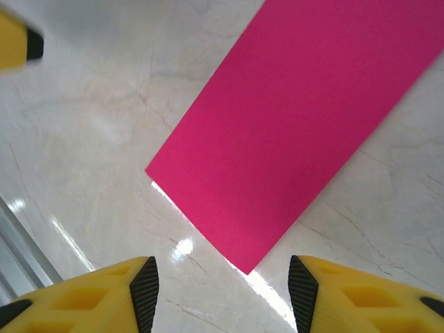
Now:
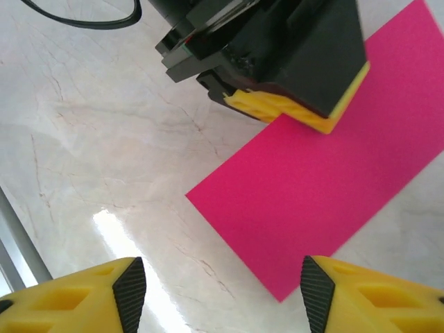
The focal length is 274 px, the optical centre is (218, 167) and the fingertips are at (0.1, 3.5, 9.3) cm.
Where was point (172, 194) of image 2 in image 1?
[131, 176]
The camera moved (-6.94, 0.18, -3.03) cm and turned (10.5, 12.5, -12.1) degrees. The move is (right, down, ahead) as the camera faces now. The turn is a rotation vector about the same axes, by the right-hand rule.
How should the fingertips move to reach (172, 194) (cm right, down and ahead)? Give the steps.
Match in image 1: (131, 176)
Lens distortion: small
Without the rotation = (131, 176) rotated by (-10.5, -12.5, 12.1) degrees = (51, 203)
Shift in x = 51 - 172 = -121 px
Pixels from centre = 51 - 218 = -167 px
Depth = (focal length · move right - pixels from centre · move ahead) / shift = (274 · (-6.94) - (-167) · (-3.03)) / (-121) = (-1901.56 - 506.01) / (-121) = -2407.57 / (-121) = 19.9 cm
Right of the camera = (x - centre x) · depth / focal length = (172 - 218) · 19.9 / 274 = -3.3 cm
Down from the camera = (y - centre y) · depth / focal length = (194 - 167) · 19.9 / 274 = 2.0 cm
Offset = (right, down, depth) - fingertips = (-3.3, 2.0, 19.9) - (0.1, 3.5, 9.3) = (-3.4, -1.5, 10.6) cm
Between the fingers? no
